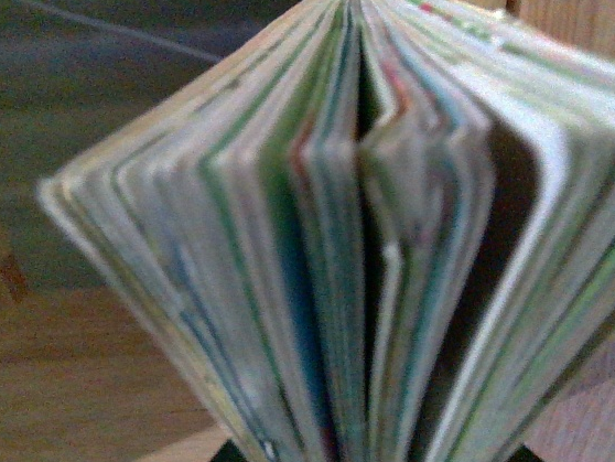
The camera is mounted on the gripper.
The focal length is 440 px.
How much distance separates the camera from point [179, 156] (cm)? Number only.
5.4
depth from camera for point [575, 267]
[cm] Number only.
5.7
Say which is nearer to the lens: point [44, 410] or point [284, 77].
point [284, 77]
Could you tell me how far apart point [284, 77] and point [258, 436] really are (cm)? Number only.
5.7
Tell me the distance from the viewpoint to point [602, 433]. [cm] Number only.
14.4
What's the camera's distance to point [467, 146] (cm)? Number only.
5.1
